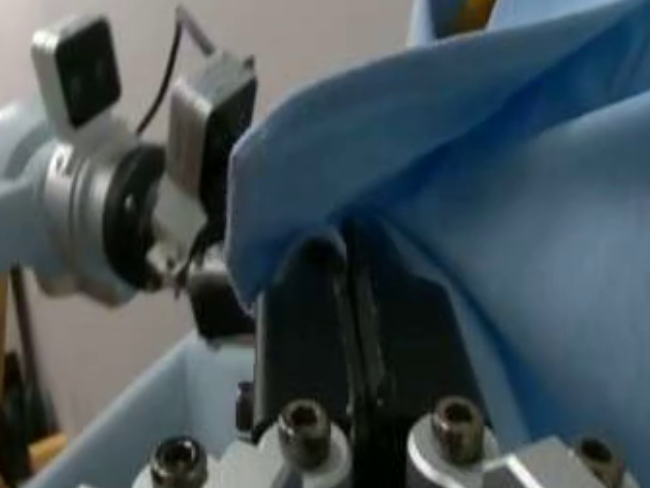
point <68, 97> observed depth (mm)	366
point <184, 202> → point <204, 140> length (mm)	32
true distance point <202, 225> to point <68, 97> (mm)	105
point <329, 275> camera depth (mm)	135
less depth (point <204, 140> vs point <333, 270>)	point <333, 270>
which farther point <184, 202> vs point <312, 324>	point <184, 202>
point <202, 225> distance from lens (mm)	343
